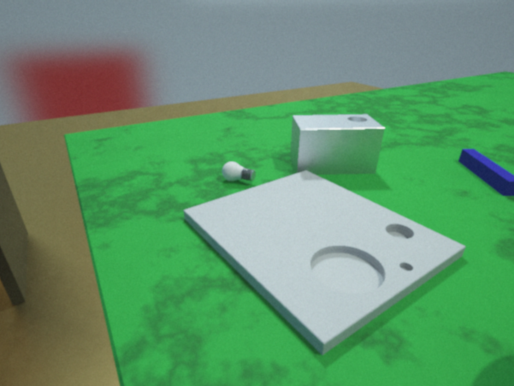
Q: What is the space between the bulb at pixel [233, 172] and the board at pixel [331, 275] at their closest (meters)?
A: About 0.016 m.
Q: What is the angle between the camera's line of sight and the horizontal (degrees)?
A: About 28 deg.
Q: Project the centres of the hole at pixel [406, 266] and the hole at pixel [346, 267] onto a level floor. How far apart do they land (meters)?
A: About 0.038 m.
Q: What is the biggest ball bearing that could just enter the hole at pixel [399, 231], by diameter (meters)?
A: About 0.020 m.
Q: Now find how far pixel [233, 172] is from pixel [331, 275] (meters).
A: About 0.157 m.
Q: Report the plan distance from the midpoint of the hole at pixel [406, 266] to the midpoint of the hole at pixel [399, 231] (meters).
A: About 0.043 m.
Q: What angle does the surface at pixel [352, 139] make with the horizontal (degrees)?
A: About 90 deg.
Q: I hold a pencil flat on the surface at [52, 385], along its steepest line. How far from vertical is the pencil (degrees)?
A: About 90 deg.
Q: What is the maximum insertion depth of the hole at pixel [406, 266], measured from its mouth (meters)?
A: About 0.005 m.
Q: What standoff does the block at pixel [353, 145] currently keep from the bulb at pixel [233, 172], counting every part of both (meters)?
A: About 0.048 m.
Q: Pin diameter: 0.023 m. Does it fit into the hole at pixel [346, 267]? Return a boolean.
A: True
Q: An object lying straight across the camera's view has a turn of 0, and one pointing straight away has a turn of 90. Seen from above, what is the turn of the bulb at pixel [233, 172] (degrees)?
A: About 24 deg.
